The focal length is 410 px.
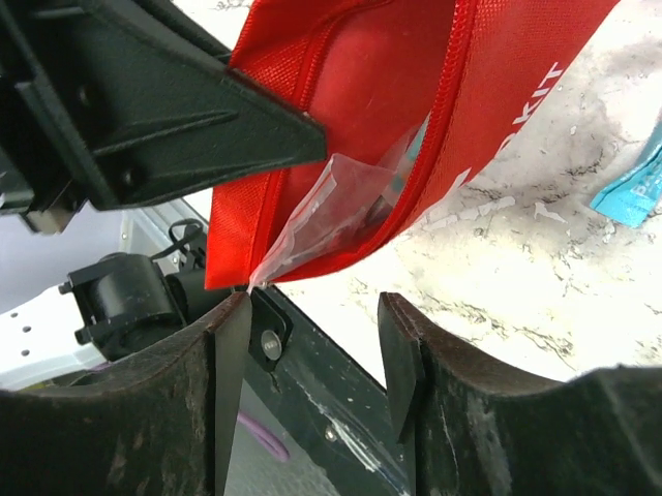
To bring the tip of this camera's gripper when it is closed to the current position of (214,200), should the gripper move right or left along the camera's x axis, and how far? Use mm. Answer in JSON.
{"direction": "left", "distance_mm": 43}

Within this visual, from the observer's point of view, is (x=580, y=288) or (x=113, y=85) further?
(x=580, y=288)

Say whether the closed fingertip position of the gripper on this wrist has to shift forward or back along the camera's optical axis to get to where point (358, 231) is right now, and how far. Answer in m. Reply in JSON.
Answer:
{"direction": "forward", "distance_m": 0.034}

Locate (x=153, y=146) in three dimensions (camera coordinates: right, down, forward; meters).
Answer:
(-0.064, -0.037, 0.144)

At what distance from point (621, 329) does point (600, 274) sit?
0.030 m

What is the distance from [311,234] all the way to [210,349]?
0.085 m

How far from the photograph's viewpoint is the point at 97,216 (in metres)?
0.599

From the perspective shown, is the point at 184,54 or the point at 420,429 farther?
the point at 184,54

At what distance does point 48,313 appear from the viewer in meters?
0.318

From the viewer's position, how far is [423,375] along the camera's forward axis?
84 millimetres

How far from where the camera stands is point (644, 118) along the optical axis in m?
0.191

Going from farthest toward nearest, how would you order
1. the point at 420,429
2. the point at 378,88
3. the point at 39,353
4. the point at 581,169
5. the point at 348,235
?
the point at 39,353
the point at 581,169
the point at 348,235
the point at 378,88
the point at 420,429

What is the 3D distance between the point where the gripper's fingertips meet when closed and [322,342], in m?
0.223

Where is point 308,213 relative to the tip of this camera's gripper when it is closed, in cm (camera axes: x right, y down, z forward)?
(-0.3, -3.3, 1.7)

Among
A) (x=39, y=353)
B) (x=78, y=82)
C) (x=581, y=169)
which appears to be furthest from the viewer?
(x=39, y=353)

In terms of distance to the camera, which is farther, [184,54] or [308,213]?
[308,213]

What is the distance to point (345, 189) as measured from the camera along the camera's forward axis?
0.545 feet

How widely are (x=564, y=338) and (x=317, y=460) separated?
261 mm

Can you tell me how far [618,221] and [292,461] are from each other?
361mm

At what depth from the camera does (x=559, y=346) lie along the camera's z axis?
22.9 cm

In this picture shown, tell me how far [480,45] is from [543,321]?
182 millimetres

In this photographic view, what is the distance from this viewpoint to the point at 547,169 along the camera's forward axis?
0.221 metres

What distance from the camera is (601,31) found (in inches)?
7.77

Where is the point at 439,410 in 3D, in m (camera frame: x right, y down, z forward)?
(0.019, 0.029, 0.073)

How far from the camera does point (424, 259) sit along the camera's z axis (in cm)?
28.1

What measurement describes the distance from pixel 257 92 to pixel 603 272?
0.193m

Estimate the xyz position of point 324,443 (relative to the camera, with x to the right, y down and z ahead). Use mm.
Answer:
(-8, 179, 374)
